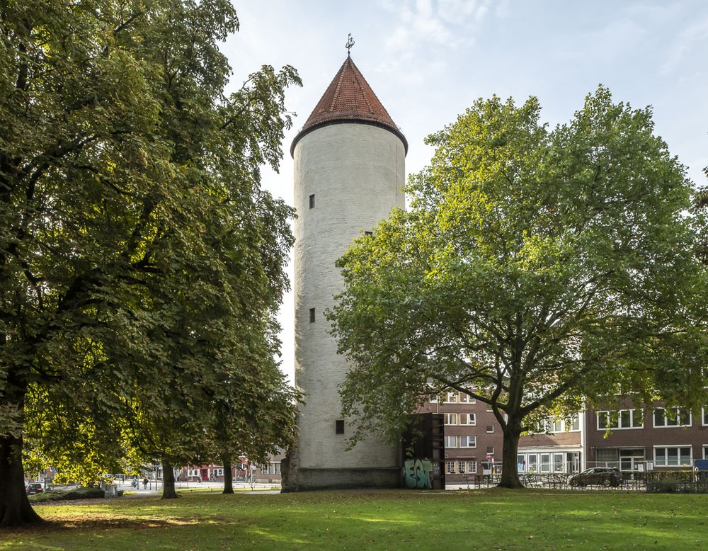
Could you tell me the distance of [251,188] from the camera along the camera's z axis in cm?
2217

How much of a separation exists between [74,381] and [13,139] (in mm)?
5128

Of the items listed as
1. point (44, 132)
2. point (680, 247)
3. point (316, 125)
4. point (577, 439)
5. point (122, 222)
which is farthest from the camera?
point (577, 439)

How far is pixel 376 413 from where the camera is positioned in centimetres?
3134

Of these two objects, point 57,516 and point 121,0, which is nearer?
point 121,0

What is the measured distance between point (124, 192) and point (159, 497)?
88.8ft

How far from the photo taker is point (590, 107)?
31781mm

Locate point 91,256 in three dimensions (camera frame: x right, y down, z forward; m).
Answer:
(-5.91, -0.44, 15.59)

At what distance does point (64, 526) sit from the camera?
1780cm

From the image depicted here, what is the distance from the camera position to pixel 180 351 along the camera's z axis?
669 inches

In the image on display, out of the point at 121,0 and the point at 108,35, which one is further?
the point at 121,0

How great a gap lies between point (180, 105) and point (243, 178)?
2801 mm

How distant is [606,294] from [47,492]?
31.6 m

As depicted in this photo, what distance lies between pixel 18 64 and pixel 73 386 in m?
7.18

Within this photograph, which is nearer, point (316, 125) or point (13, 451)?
point (13, 451)

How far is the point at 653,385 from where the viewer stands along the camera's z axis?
2859 cm

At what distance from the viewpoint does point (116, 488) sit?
45625 mm

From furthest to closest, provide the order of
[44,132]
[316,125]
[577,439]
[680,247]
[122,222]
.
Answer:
[577,439]
[316,125]
[680,247]
[122,222]
[44,132]

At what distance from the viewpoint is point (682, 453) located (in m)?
55.6

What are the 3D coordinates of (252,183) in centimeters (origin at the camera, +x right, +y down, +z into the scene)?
(-323, -292, 2200)

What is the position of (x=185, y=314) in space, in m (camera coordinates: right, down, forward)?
(-4.22, 0.96, 17.28)

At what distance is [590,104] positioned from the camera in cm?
3184

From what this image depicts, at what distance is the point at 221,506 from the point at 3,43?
18.2 meters
